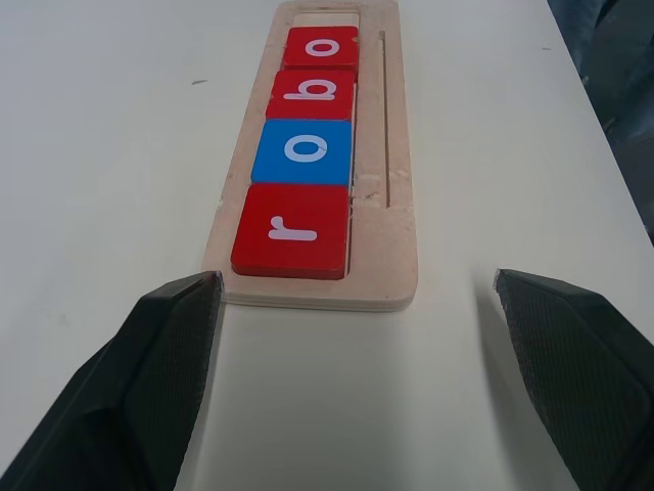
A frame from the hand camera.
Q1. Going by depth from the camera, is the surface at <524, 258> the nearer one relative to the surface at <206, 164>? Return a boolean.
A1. true

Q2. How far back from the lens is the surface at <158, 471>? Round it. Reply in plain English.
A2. The camera is 0.07 m from the surface at <158, 471>.

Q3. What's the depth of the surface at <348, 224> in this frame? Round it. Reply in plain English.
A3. Roughly 0.12 m from the viewpoint.

